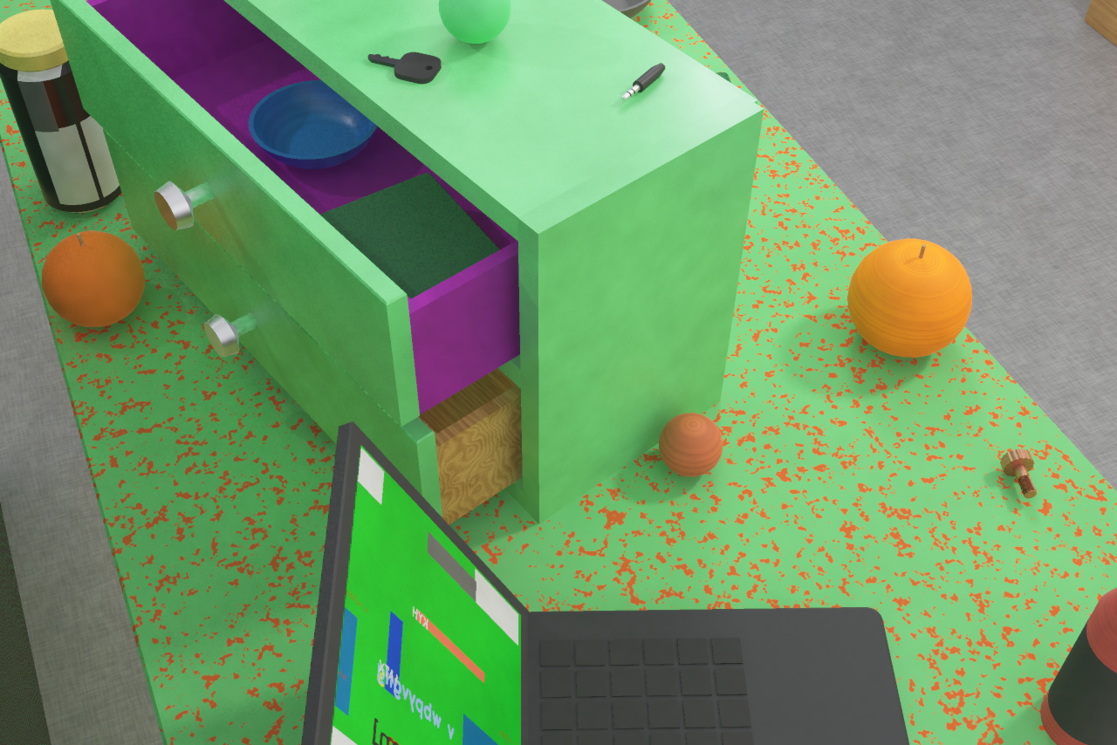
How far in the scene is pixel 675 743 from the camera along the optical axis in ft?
2.293

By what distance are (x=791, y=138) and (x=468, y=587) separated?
536mm

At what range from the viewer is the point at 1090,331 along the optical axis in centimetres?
214.0

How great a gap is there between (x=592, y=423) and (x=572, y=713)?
167mm

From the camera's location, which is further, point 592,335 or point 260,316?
point 260,316

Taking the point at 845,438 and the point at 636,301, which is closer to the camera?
the point at 636,301

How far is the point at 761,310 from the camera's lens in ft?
3.069

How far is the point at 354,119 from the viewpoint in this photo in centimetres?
85.5

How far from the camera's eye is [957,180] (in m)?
2.393

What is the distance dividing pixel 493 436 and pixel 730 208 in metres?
0.187

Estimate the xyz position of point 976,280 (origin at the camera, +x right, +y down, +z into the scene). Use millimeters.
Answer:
(695, -153, 2217)

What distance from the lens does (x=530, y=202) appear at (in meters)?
0.652

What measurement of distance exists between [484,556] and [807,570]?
0.192 metres

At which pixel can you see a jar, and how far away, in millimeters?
(54, 116), 927 millimeters

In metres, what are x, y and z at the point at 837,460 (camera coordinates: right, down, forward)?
(0.177, 0.056, 0.845)

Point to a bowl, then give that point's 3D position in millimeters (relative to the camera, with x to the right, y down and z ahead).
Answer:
[309,126], at (-161, -159, 858)

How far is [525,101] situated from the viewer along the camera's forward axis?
0.708 metres

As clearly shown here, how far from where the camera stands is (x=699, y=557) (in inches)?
31.26

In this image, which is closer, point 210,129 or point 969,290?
point 210,129
